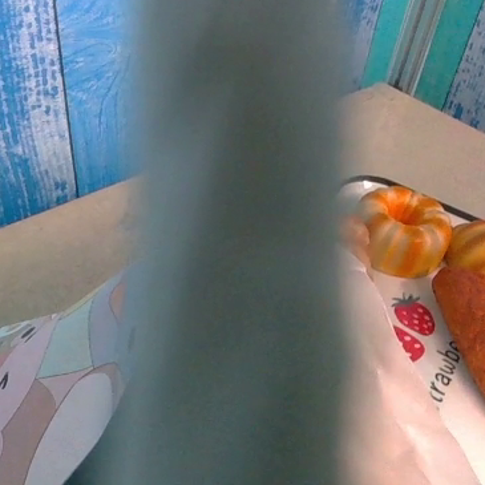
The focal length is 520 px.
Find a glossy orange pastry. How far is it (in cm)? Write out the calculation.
Pixel: (407, 225)
Edges: (395, 186), (419, 275)
Size in the image = √((419 − 395)² + (275 − 186)²) = 92 px
True size ≈ 8.8 cm
Distance = focal length × true size / size in the image = 520 × 8.8 / 92 = 49.7 cm
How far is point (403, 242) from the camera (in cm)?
45.8
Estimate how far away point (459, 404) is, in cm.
38.1
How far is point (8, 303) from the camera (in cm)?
44.6
